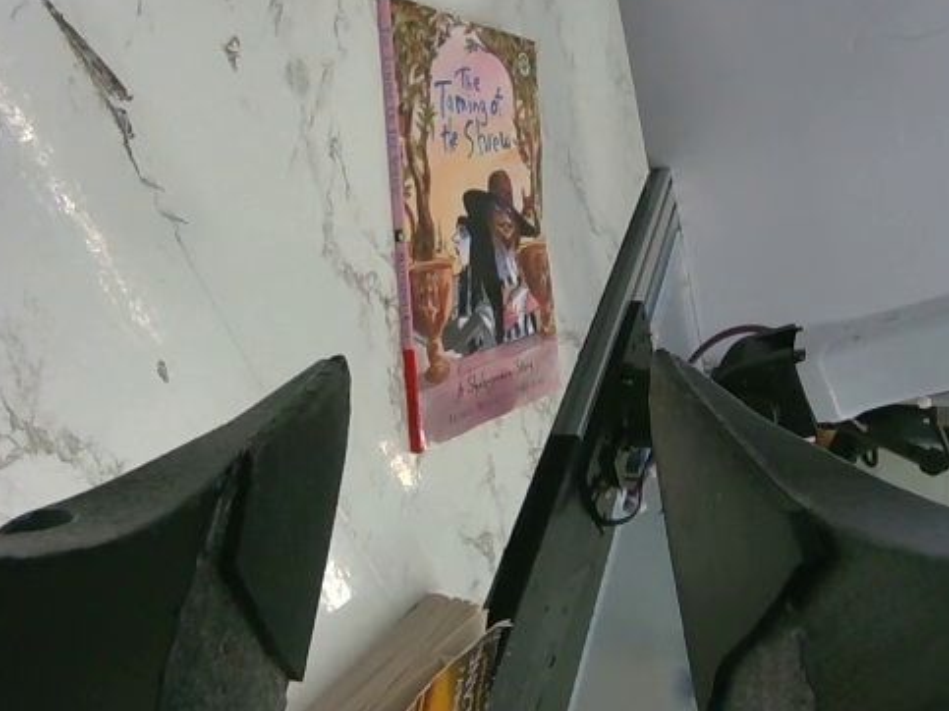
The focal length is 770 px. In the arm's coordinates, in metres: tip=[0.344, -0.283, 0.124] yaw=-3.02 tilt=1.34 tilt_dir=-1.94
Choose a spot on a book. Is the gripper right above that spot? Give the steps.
Book: at (462, 77)
Going straight down, the gripper lands at: (105, 378)
Error right in the image ≈ 0.172 m
Error up in the image ≈ 0.146 m
Image right, in the arm's axes = (cos(yaw), sin(yaw)) = (cos(-3.02), sin(-3.02)) = (-0.993, -0.121)
Image up, in the arm's axes = (-sin(yaw), cos(yaw)) = (0.121, -0.993)
Move = error right * image right + error up * image up = 0.172 * (-0.993, -0.121) + 0.146 * (0.121, -0.993) = (-0.153, -0.166) m
New position = tip + move = (0.344, -0.283) + (-0.153, -0.166) = (0.191, -0.449) m
Length of the move = sqrt((-0.153)^2 + (-0.166)^2) = 0.226 m
Lined up (within 0.02 m)? 0.226 >= 0.02, so no
